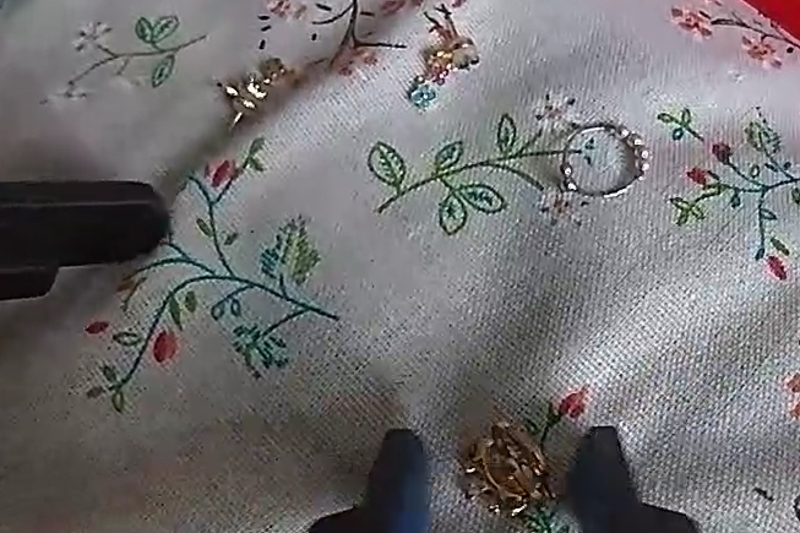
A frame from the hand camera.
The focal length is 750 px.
**The small bronze-coloured charm seen at column 505, row 471: how wide (inches)? Return JSON.**
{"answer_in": 0.6}

